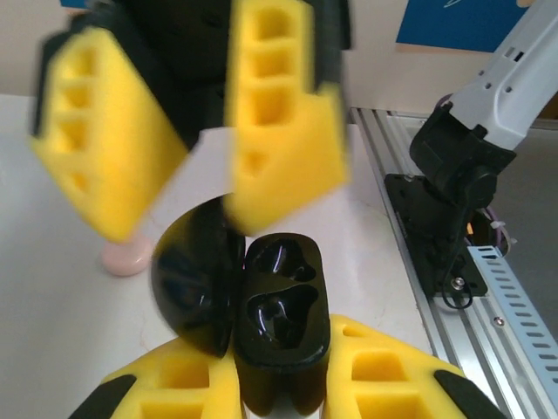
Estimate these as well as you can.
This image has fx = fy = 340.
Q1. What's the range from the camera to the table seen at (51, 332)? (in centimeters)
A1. 29.6

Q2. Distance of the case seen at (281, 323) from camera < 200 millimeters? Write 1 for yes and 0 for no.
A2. 1

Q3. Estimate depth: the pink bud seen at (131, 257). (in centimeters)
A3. 33.8

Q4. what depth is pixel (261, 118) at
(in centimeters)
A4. 8.8

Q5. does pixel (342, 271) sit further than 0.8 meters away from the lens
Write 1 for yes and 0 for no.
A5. 0

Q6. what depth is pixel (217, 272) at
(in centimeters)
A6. 6.8

